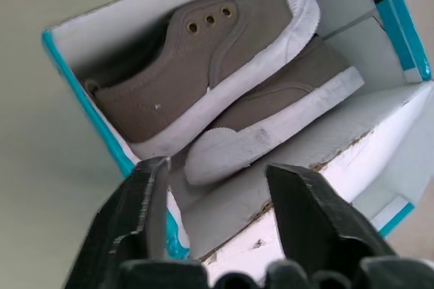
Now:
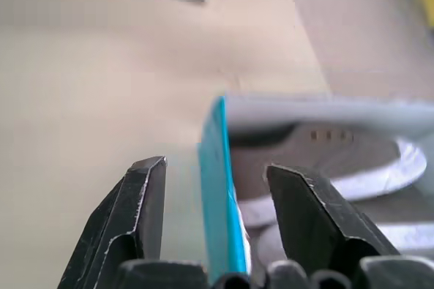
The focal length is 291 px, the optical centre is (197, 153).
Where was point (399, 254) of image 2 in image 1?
on the gripper
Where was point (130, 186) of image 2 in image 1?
on the gripper
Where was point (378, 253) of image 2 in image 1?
on the gripper
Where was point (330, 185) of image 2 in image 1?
on the gripper
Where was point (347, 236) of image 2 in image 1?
on the gripper
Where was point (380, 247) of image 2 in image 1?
on the gripper
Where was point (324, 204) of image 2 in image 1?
on the gripper
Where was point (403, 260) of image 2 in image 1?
on the gripper
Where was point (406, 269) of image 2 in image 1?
on the gripper
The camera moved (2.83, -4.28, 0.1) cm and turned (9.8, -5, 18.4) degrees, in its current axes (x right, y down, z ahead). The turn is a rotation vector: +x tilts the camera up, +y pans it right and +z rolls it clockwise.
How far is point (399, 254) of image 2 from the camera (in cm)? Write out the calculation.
Same point in image 1: it moves with the camera, so can't triangulate
Estimated depth ≈ 6.2 cm
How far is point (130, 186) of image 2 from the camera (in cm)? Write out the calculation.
Same point in image 1: it moves with the camera, so can't triangulate
Estimated depth ≈ 7.3 cm
